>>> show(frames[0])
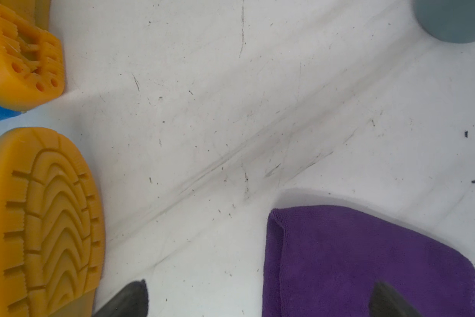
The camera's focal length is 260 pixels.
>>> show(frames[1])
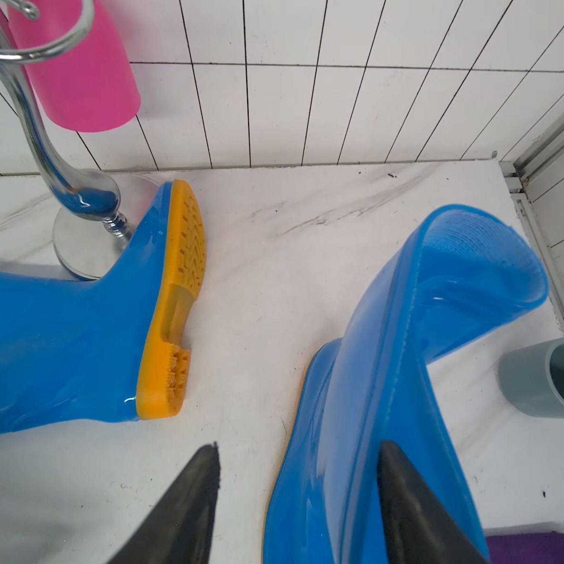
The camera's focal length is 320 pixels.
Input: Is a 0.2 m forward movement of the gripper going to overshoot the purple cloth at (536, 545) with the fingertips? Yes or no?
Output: Yes.
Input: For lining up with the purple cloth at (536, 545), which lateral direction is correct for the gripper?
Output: right
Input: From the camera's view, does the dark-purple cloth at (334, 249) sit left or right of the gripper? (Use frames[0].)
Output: right
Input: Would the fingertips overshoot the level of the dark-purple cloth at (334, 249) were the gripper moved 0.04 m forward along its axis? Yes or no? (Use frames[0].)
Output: No.
